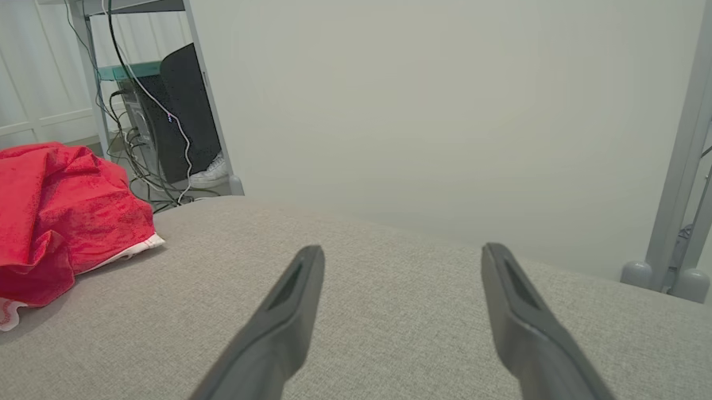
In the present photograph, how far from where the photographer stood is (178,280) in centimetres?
38.2

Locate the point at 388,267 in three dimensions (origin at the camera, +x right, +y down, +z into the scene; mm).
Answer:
(30, 64, 369)

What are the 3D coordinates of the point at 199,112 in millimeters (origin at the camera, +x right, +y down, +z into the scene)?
(-642, -358, 1698)

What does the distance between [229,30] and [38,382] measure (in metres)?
0.803

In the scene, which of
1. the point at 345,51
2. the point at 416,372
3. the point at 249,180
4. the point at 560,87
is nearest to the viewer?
the point at 416,372

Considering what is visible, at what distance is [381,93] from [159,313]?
527mm

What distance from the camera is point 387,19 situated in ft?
2.169

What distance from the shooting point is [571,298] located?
0.301 m

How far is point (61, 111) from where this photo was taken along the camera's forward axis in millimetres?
2423

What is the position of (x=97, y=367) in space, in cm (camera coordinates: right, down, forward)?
(-18.2, 11.9, 28.4)

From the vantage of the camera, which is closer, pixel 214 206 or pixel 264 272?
pixel 264 272

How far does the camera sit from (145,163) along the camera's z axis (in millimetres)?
1909

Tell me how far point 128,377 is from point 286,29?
702 millimetres

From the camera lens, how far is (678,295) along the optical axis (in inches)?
20.54

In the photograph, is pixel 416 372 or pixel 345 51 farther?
pixel 345 51

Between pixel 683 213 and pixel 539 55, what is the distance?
298mm

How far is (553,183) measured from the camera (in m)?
0.583

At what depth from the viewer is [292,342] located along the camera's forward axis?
8.0cm

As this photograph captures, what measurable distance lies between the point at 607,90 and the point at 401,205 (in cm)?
41.3

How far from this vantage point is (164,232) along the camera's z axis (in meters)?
0.508

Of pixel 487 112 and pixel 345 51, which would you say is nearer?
pixel 487 112

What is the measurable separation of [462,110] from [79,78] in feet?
8.433

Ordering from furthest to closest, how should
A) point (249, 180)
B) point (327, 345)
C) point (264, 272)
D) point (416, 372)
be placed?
1. point (249, 180)
2. point (264, 272)
3. point (327, 345)
4. point (416, 372)
